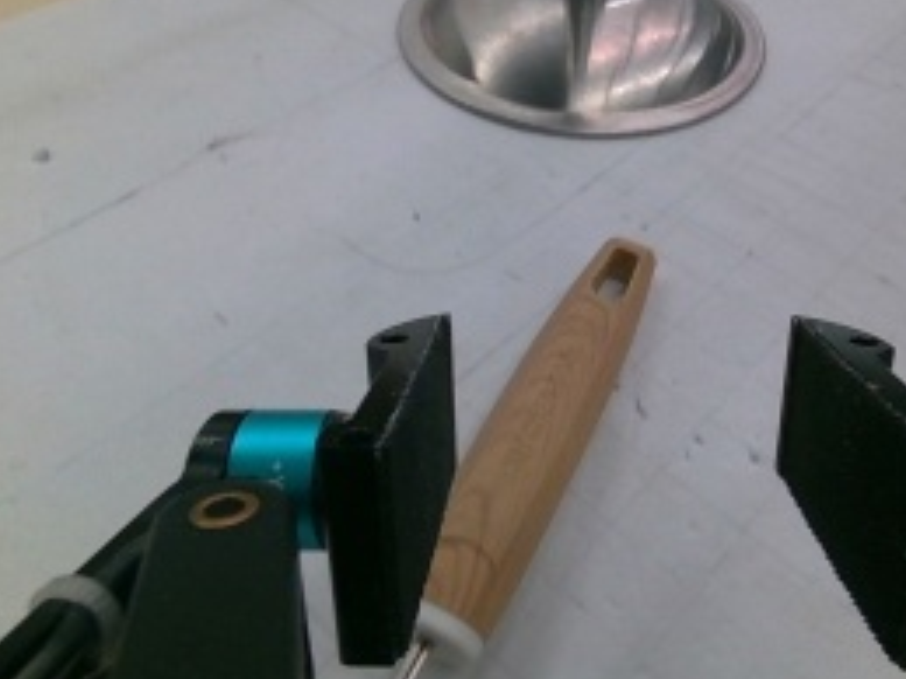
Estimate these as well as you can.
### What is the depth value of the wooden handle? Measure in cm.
16.2 centimeters.

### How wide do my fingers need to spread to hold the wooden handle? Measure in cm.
2.2 centimeters.

